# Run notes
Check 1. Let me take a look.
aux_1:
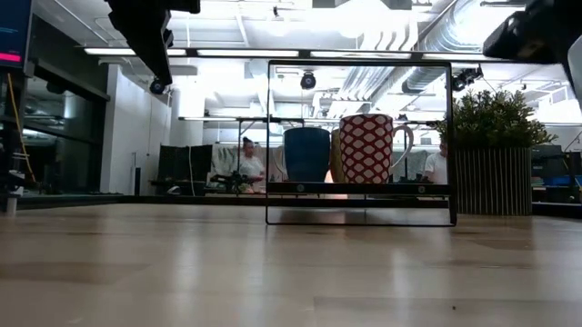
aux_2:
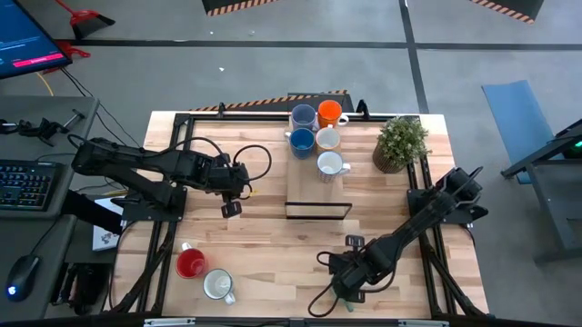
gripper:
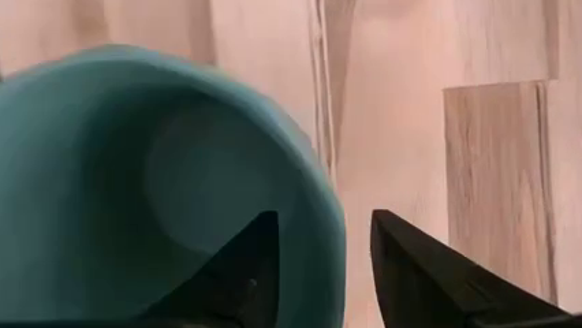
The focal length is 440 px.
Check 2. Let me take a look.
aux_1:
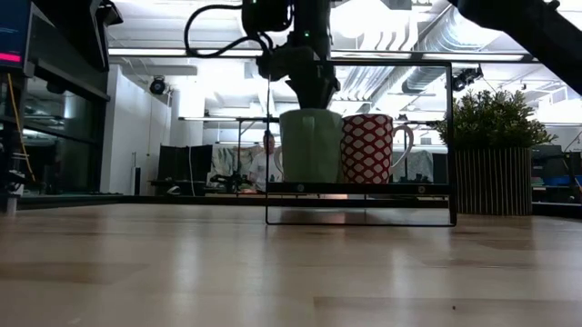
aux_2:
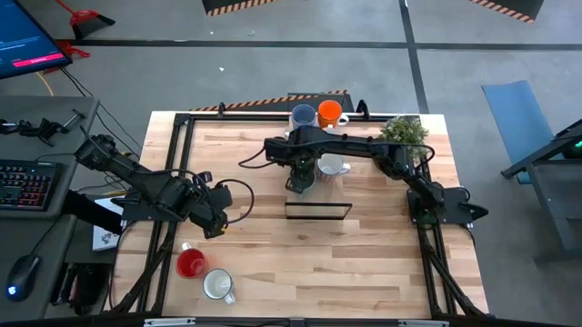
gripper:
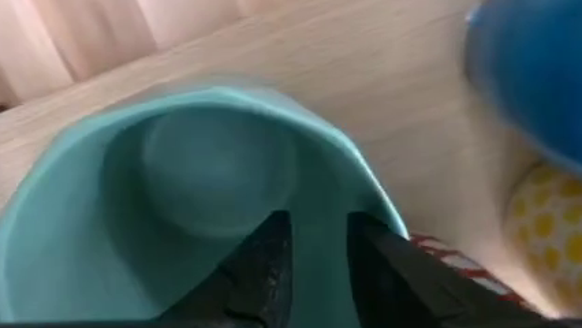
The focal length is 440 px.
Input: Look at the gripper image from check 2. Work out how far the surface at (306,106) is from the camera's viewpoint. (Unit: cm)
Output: 18.5 centimeters
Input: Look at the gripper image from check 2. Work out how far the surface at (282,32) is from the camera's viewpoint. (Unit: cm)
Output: 17.5 centimeters
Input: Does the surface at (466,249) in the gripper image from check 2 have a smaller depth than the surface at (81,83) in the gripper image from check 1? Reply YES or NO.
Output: NO
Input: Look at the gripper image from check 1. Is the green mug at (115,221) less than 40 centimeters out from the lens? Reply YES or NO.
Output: YES
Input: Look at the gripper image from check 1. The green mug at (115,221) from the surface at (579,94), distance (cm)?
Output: 18.1 centimeters
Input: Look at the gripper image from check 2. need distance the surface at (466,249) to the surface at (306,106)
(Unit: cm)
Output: 10.8 centimeters
